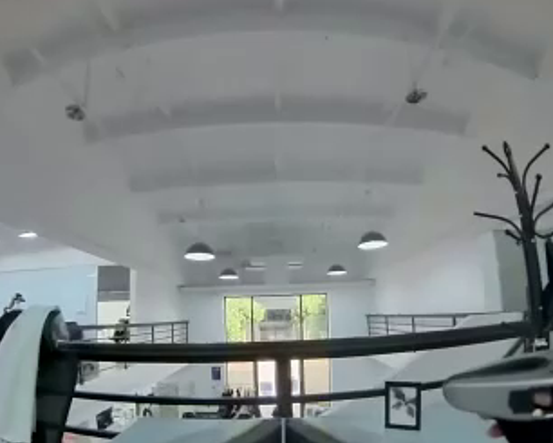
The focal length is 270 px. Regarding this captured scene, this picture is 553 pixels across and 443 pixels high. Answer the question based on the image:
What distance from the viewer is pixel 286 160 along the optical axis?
453.0 cm

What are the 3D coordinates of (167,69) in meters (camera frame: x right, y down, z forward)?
(-1.195, -1.736, 2.855)

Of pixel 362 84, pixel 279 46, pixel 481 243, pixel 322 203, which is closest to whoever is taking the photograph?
pixel 279 46

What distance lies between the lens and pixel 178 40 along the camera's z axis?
236.4 cm

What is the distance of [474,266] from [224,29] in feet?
15.350

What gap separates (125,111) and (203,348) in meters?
3.574

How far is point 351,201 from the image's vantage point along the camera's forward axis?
5510 mm

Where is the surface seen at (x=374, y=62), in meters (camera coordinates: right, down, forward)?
(1.046, -1.772, 2.787)

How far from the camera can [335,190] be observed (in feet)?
16.857

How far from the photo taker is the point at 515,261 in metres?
3.472

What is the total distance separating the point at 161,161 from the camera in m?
4.471

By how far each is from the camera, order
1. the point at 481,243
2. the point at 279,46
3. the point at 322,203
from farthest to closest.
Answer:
the point at 322,203 → the point at 481,243 → the point at 279,46

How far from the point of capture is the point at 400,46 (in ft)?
8.278

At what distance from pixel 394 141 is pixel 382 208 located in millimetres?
1962

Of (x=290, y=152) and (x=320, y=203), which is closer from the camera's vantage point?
(x=290, y=152)

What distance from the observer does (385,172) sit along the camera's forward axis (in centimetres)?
471.6

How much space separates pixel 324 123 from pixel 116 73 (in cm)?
260.2

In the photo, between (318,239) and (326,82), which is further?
(318,239)

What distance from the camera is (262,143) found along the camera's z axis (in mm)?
4169

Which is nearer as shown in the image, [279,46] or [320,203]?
[279,46]

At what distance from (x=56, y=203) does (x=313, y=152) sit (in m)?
3.767

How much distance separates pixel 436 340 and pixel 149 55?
3447 millimetres

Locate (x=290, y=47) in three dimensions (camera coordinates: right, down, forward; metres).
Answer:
(0.134, -1.811, 2.696)
